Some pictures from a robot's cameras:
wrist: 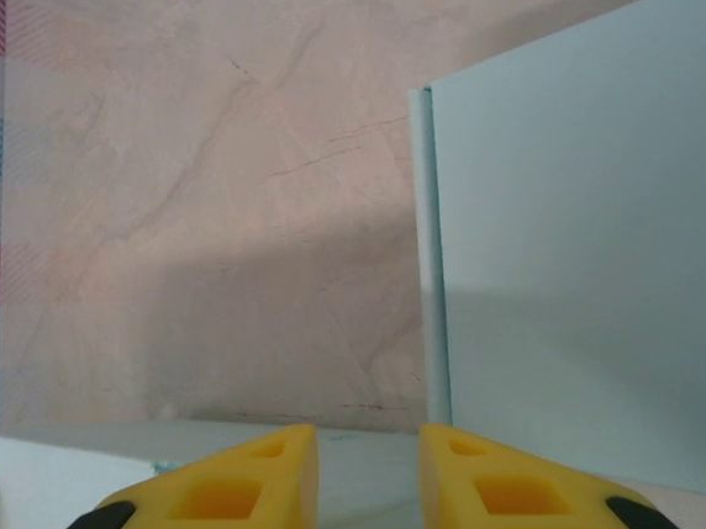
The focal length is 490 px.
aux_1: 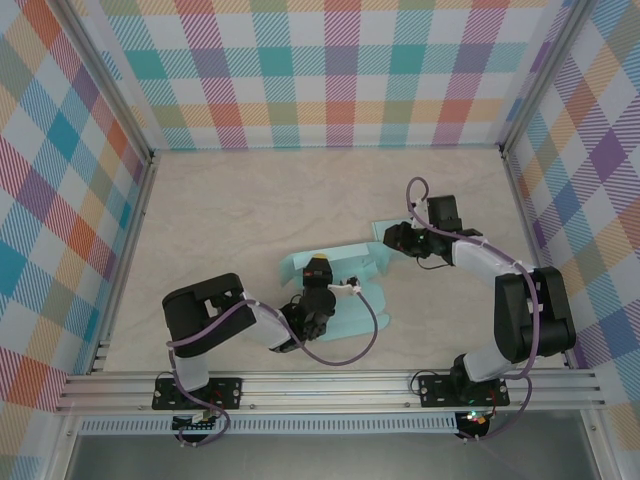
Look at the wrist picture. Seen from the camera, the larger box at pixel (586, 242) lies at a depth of eleven centimetres.
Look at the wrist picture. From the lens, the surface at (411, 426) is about nineteen centimetres away.
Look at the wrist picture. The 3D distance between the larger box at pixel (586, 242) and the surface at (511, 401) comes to four centimetres.
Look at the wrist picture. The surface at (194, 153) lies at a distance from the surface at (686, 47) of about twenty-six centimetres.
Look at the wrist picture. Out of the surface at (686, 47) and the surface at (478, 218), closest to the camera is the surface at (686, 47).
